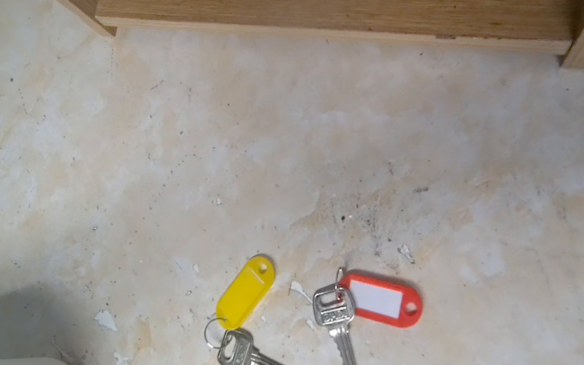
The actual distance between point (484,133) and point (499,299) is close to 8 centimetres.
In the real scene, point (394,205) and point (143,347) are separated by 18 centimetres, point to point.
Point (390,84) and point (254,190) sit about 10 centimetres from each other.
Point (394,205) lies at roughly 25 centimetres from the camera.
The picture puts point (499,299) at a depth of 22 centimetres.
Seen from the camera, point (143,347) lies at a depth of 27 centimetres.
